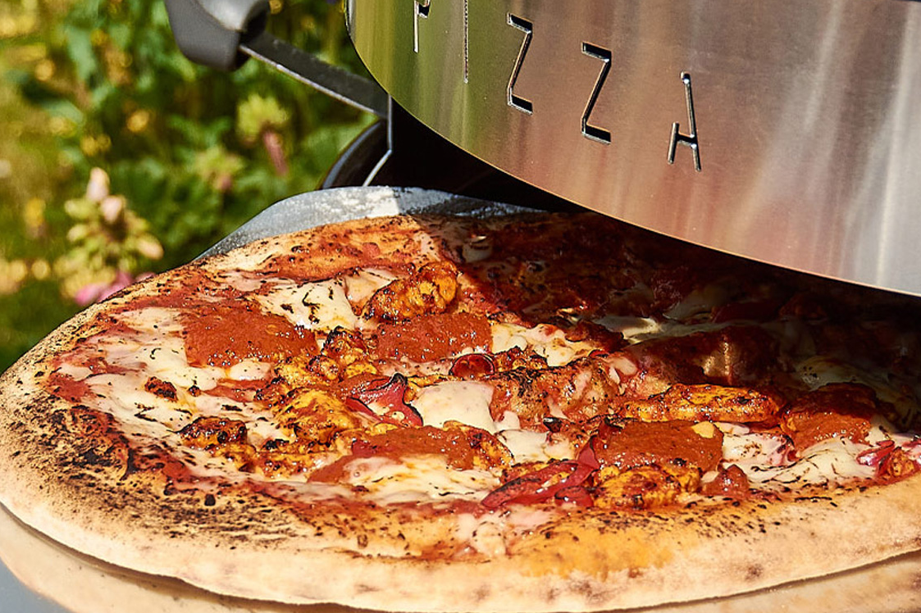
The red pepper slice @ (x=548, y=483) — how wide is it in reality? A rough figure will do. Answer in a sentence.
The physical width of the red pepper slice @ (x=548, y=483) comes out to 1 centimetre.
